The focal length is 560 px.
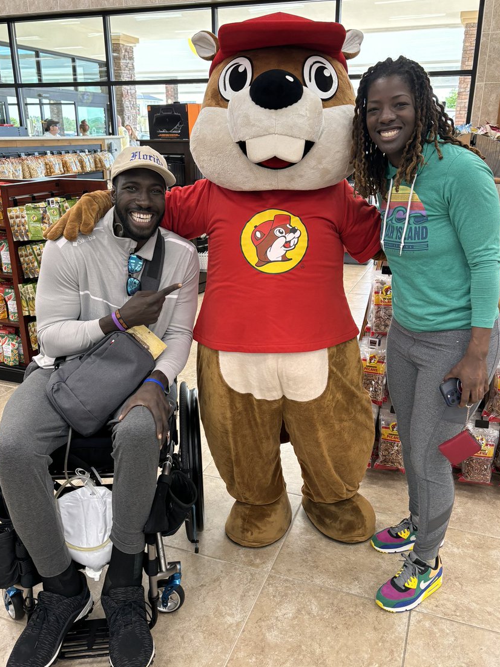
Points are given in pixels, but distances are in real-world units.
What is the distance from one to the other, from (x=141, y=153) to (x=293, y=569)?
1.52 meters

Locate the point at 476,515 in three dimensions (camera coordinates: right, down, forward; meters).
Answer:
(0.94, 0.75, 2.32)

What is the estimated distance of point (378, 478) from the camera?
2.59m

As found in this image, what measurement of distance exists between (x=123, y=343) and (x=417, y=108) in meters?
1.06

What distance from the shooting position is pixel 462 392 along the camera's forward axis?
5.02 ft

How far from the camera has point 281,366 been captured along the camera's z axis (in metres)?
1.85

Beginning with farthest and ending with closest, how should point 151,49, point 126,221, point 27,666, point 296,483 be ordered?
point 151,49, point 296,483, point 126,221, point 27,666

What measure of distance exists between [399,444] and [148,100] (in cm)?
783

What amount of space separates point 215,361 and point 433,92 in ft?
3.46

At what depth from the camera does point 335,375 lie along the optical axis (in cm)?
190

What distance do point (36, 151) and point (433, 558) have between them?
17.8 feet

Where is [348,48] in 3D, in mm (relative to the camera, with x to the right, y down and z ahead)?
(322, -934, 1831)

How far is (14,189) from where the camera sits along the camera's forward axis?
3352mm

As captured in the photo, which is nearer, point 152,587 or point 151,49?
point 152,587

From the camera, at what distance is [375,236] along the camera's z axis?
1893mm

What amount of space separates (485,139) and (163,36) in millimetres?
7400

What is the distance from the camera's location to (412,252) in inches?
61.6

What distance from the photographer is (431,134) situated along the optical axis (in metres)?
1.51

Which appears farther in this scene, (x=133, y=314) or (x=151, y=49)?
(x=151, y=49)

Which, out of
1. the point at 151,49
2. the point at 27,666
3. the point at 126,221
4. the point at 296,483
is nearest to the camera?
the point at 27,666

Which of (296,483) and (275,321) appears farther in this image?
(296,483)

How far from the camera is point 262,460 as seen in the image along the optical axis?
2.03 metres

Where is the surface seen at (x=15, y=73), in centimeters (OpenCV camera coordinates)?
(-405, -448, 962)
